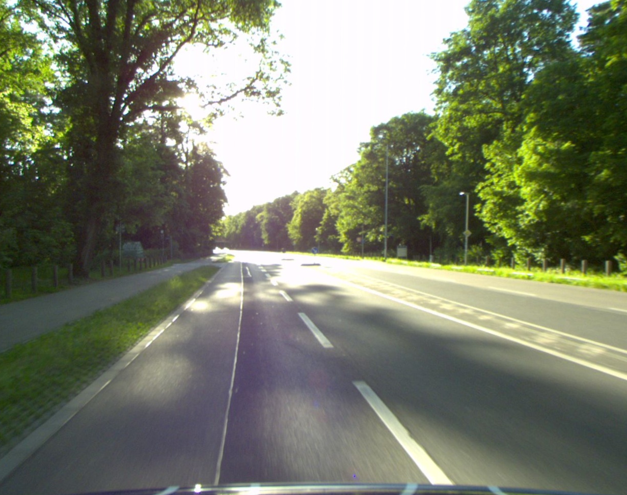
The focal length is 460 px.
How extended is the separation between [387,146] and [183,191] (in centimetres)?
2746

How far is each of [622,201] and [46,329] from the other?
87.0ft

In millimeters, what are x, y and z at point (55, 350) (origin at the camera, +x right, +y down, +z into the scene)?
(-4272, 1685, 7084)

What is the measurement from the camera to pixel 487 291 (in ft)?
54.3

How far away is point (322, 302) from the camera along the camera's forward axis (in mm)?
13826

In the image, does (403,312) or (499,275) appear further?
(499,275)

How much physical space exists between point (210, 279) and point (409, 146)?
1695 inches

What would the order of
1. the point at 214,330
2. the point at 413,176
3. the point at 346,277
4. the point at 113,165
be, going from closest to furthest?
the point at 214,330 → the point at 113,165 → the point at 346,277 → the point at 413,176

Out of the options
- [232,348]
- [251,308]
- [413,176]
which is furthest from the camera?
[413,176]

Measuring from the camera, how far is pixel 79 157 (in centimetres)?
2850

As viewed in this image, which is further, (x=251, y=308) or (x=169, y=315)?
(x=251, y=308)

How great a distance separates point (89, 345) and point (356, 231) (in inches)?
2771

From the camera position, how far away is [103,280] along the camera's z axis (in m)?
20.8

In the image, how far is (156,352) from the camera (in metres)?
7.48

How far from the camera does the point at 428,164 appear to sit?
60.3 meters

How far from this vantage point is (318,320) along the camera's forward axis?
10590 mm

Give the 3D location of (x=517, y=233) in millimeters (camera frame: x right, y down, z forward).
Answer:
(11798, -837, 29544)

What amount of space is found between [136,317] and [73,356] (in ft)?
12.6

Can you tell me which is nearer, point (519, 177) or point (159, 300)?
point (159, 300)

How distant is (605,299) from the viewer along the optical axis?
47.2 feet

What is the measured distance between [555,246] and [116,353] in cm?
2637

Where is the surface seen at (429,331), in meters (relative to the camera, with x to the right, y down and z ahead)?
(2.07, 1.59, 9.01)

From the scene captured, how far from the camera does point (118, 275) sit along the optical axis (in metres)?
23.9
